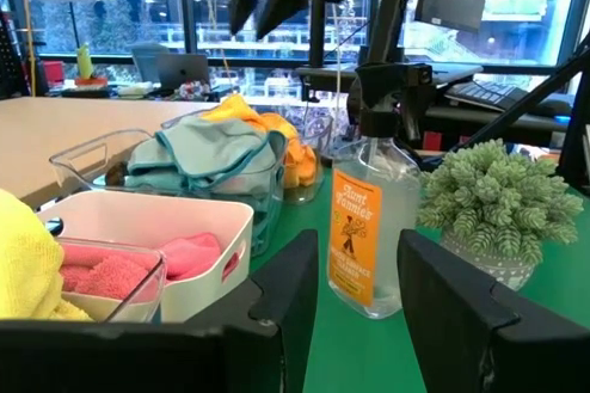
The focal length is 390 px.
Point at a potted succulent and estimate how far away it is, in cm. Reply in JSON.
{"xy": [497, 202], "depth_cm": 33.9}
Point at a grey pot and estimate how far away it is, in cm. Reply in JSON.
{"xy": [508, 269], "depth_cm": 35.6}
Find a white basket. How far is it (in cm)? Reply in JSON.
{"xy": [118, 218], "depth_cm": 40.5}
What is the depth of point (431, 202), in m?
0.385
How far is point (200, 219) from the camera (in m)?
0.392
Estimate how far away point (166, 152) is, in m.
0.434
